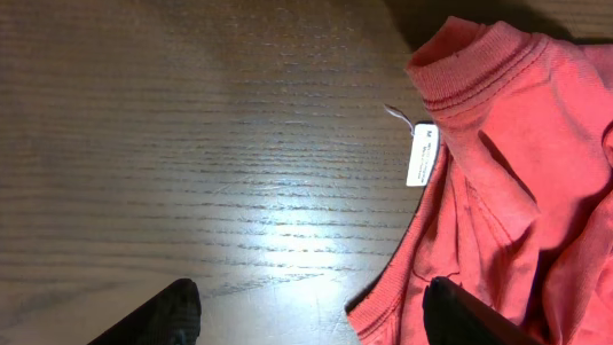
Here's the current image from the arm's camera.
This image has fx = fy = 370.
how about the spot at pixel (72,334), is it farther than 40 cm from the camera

no

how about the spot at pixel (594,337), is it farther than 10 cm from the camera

yes

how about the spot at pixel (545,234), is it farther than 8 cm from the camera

yes

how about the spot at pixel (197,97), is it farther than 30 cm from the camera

no

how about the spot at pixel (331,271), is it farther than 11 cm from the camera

yes

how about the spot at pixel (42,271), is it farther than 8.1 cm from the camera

yes

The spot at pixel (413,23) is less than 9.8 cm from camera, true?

no

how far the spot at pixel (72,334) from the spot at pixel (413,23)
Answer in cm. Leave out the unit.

23.7

